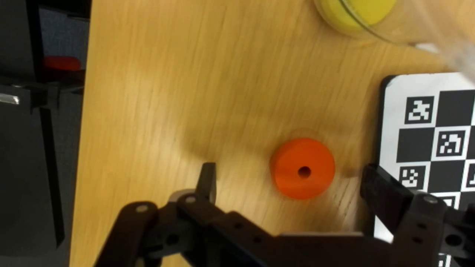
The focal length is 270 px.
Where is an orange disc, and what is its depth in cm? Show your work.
Position in the image: (302, 161)
Endpoints: (274, 182), (331, 154)
Size in pixels = sqrt((331 - 274)**2 + (182 - 154)**2) = 64 px
Physical size ~ 3.6 cm
Distance from the camera = focal length * physical size / size in pixels = 270 * 3.6 / 64 = 15.2 cm
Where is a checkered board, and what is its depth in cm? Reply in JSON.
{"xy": [426, 151], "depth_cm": 15.5}
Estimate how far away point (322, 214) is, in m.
0.18
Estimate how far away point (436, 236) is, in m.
0.09
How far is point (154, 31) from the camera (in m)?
0.14
